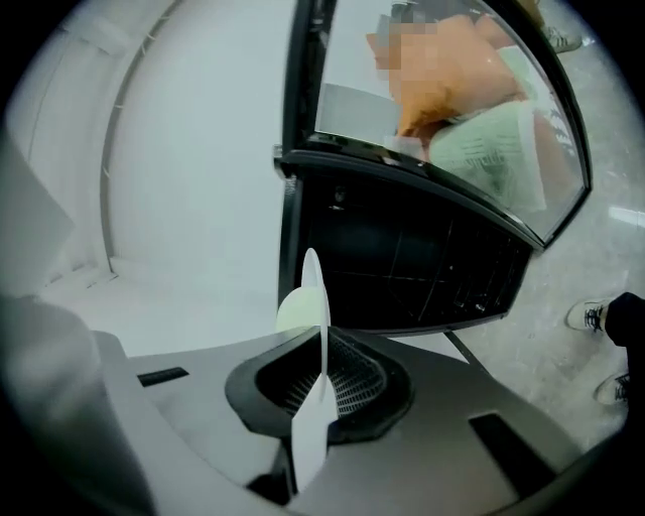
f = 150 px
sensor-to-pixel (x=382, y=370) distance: 0.058 metres
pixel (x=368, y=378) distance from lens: 0.065 metres
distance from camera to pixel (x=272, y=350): 0.071 metres
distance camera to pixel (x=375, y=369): 0.062 metres
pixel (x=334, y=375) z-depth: 0.095 metres
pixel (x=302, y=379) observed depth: 0.082 metres
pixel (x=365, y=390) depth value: 0.066 metres
